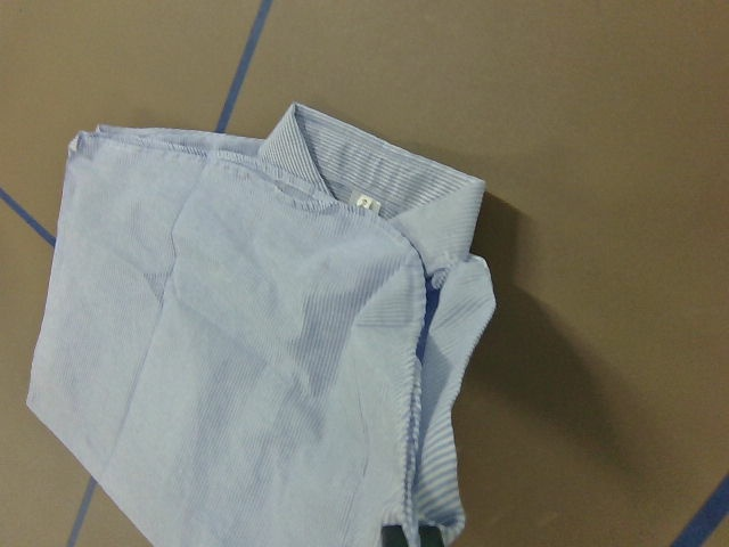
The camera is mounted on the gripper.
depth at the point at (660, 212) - 27 cm
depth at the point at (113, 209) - 45 cm
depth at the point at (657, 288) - 27 cm
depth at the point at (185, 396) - 38 cm
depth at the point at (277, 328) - 34 cm
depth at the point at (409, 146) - 33 cm
